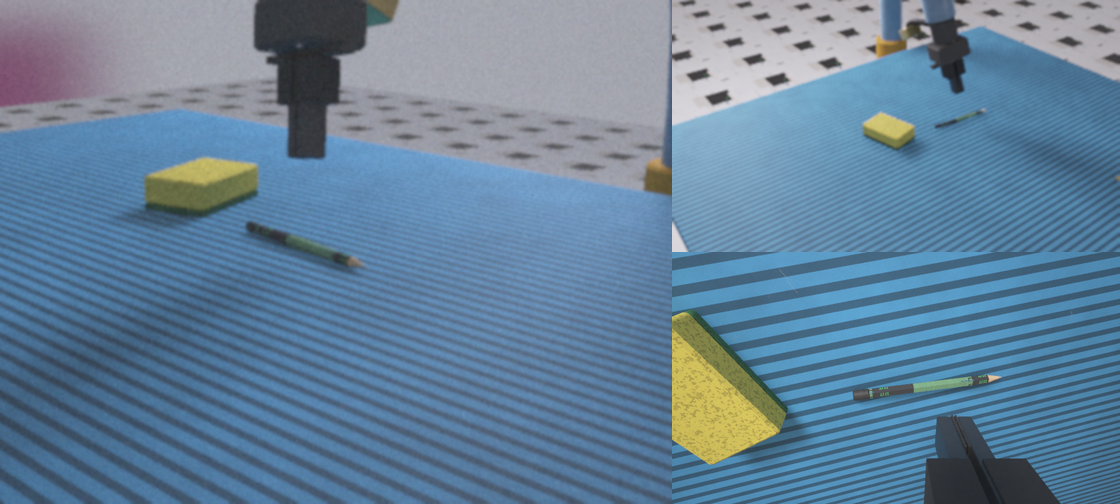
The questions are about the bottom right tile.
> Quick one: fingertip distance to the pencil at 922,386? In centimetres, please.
6.1 centimetres in a straight line.
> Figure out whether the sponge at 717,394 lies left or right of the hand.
I'd say left.
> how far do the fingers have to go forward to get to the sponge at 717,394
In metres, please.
0.008 metres ahead.
